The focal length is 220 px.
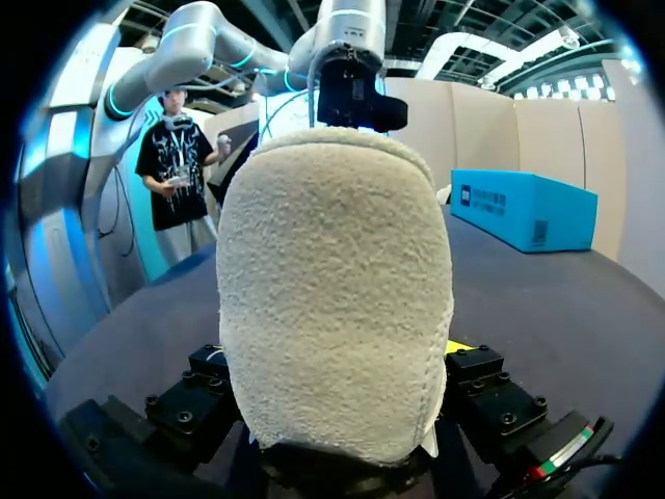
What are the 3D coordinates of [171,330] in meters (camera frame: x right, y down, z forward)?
(-0.175, 0.074, 0.157)

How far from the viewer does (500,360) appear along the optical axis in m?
0.063

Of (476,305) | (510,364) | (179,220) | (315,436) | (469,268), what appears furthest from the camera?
(179,220)

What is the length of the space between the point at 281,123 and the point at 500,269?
1849mm

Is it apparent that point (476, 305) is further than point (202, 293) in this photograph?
No

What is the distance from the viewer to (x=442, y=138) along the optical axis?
1656 mm

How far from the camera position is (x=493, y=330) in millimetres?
149

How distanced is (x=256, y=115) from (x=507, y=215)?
255.0 cm

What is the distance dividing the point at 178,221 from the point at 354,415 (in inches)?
52.29

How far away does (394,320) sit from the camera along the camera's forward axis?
0.156 ft

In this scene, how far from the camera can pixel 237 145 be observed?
1903 mm

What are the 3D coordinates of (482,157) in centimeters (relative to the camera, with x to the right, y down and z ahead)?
(129.9, -94.3, 165.3)

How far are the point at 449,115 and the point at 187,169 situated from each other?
2122 mm

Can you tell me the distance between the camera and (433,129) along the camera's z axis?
1.636 m

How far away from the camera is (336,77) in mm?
186

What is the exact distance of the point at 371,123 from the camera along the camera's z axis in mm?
220

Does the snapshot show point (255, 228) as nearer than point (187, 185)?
Yes

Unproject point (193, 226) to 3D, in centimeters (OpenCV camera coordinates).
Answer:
(-92.6, -18.0, 107.9)

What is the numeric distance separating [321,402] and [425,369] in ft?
0.087

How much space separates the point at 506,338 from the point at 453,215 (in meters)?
0.538

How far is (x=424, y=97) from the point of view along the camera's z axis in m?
1.529

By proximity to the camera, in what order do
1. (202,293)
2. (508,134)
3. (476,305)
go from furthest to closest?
(508,134) → (202,293) → (476,305)

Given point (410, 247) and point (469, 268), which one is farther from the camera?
point (469, 268)
